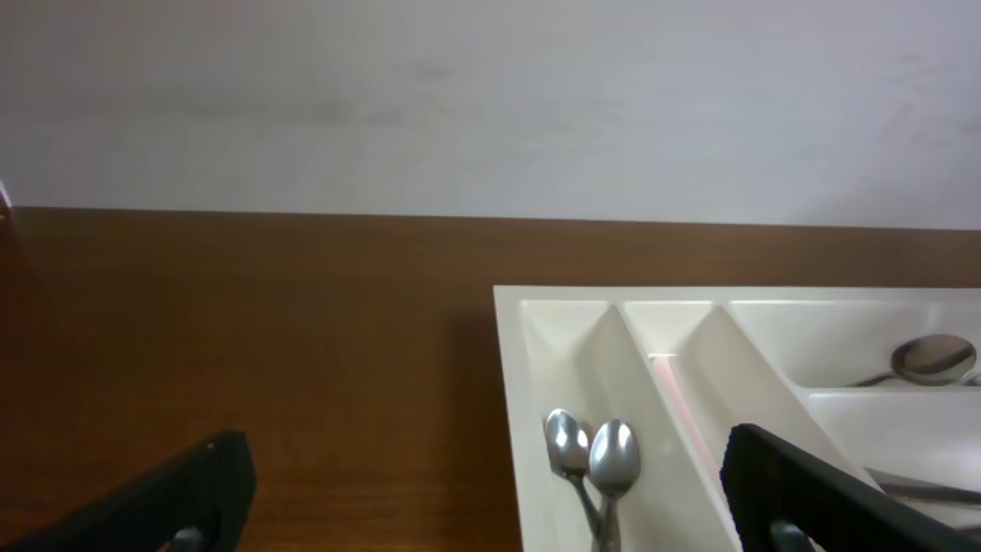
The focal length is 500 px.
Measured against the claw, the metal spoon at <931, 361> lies right.
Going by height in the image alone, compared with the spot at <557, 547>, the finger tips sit higher.
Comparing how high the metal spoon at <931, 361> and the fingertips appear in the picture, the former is higher.
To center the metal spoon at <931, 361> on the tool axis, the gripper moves 0.335m right and 0.151m down.
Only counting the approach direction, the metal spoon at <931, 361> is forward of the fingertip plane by 0.240m.
